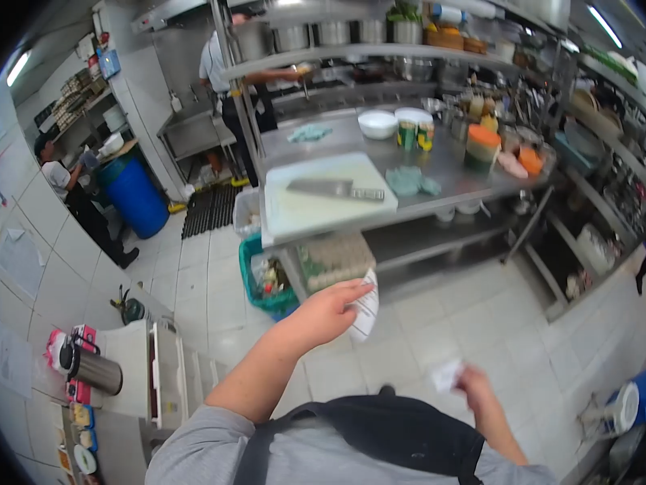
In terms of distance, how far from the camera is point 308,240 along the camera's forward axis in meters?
1.09

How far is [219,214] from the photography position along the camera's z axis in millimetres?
2056

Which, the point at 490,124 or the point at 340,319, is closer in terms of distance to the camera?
the point at 340,319

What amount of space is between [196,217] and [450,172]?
6.775ft

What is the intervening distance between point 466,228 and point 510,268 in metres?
0.56

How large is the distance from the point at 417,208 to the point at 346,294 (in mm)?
501

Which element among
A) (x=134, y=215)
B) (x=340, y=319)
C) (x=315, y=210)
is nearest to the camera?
(x=340, y=319)

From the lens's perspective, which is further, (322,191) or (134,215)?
(134,215)

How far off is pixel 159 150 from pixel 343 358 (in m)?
2.16

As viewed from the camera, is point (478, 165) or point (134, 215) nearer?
point (478, 165)

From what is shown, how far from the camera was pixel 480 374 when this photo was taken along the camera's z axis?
393mm

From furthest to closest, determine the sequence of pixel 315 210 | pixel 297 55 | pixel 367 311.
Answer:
pixel 297 55, pixel 315 210, pixel 367 311

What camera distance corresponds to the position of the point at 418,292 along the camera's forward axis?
1348 millimetres

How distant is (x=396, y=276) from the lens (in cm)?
138.7

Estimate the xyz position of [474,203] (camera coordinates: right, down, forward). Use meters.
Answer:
(0.776, -0.212, 1.102)

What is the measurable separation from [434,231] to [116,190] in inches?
94.69

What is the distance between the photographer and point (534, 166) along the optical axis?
791mm

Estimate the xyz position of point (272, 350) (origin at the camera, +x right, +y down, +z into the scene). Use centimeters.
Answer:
(-7.1, 14.7, 31.3)

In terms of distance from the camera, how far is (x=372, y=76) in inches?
67.21

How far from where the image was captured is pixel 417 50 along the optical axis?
5.195 feet

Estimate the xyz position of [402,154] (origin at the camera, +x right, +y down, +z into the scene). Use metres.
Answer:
(0.334, -0.382, 0.983)

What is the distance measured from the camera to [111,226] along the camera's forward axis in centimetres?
162.3

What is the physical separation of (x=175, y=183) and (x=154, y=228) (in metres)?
0.48
